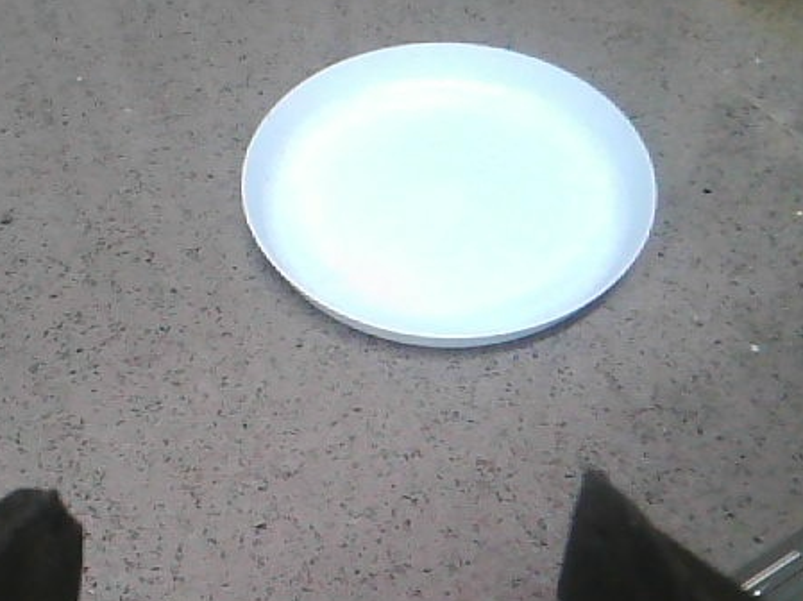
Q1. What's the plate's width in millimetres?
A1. 180 mm

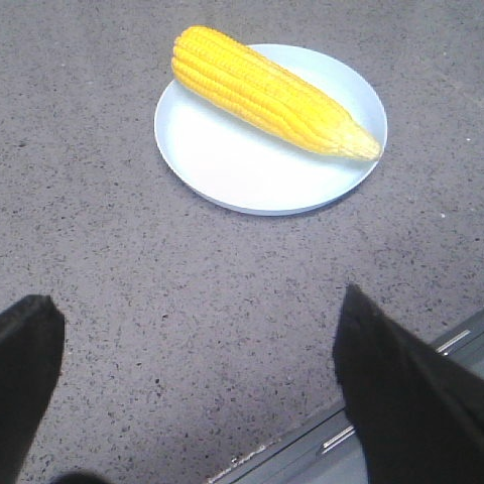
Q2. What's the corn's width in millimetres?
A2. 44 mm

